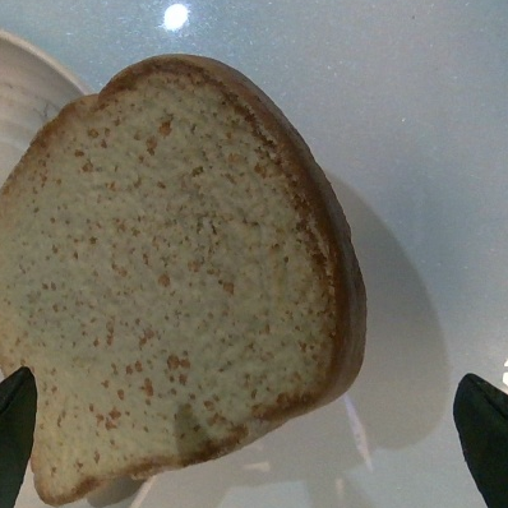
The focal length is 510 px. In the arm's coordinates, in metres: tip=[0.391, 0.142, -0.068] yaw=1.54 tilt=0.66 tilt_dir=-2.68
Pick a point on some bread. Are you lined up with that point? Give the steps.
Bread: at (158, 262)
Where the gripper would land if it went straight down: (266, 374)
Gap right in the picture: about -0.030 m
Gap up in the picture: about 0.027 m
Picture right, in the arm's axes = (cos(yaw), sin(yaw)) = (cos(1.54), sin(1.54)) = (0.031, 1.000)
Picture up, in the arm's axes = (-sin(yaw), cos(yaw)) = (-1.000, 0.031)
Move = gap right * picture right + gap up * picture up = -0.030 * (0.031, 1.000) + 0.027 * (-1.000, 0.031) = (-0.028, -0.029) m
Target = tip + move = (0.391, 0.142) + (-0.028, -0.029) = (0.363, 0.113) m
Length of the move = sqrt((-0.028)^2 + (-0.029)^2) = 0.040 m
Lined up (within 0.02 m)? 0.040 >= 0.02, so no
